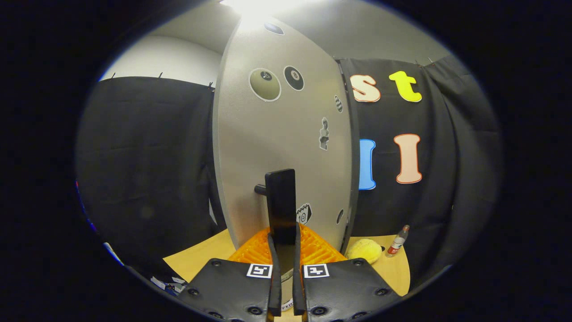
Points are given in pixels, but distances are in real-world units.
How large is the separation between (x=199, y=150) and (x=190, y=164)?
10.7 centimetres

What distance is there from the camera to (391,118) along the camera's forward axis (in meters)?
0.497

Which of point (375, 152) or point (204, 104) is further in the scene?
point (204, 104)

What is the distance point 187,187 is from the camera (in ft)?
2.209

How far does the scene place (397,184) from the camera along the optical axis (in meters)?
0.506

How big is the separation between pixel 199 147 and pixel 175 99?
1.288ft

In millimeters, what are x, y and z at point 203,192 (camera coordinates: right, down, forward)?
(-504, 169, 743)

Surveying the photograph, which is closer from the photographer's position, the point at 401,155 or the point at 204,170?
the point at 401,155

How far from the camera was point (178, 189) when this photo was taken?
63.0cm

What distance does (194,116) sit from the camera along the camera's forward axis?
27.48 inches

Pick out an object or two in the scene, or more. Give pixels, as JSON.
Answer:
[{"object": "wooden table", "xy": [393, 269]}, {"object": "black door handle", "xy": [281, 205]}, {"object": "small bottle", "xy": [397, 241]}, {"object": "grey shoe cabinet door", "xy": [268, 143]}, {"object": "yellow plush toy", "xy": [364, 250]}, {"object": "orange ribbed mat", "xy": [312, 250]}]

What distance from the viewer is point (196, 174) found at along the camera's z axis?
2.359 feet

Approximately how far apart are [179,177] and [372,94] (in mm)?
1091

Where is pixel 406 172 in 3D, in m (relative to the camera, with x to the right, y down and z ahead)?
(0.508, 0.027, 0.489)

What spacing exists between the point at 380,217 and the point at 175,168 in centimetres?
107.4

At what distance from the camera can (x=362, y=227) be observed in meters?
0.568

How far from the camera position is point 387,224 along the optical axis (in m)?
0.523
